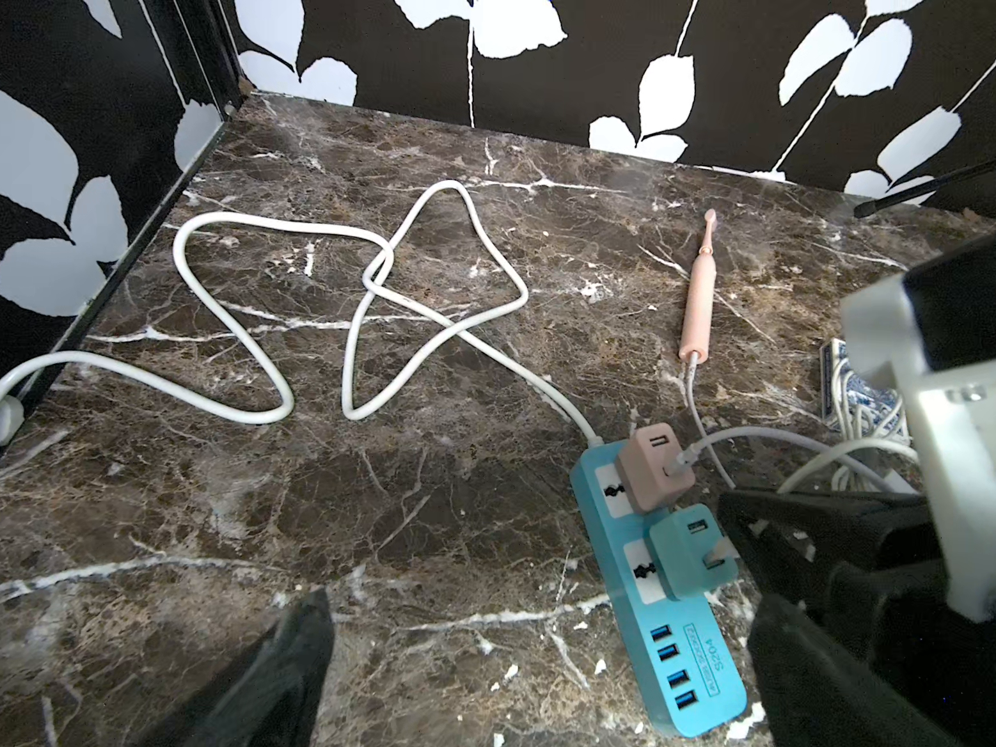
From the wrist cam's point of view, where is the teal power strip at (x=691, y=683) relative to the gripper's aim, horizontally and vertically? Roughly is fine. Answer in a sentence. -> You'd go 9 cm right and 16 cm down.
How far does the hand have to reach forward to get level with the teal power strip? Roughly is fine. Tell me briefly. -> 8 cm along the approach axis.
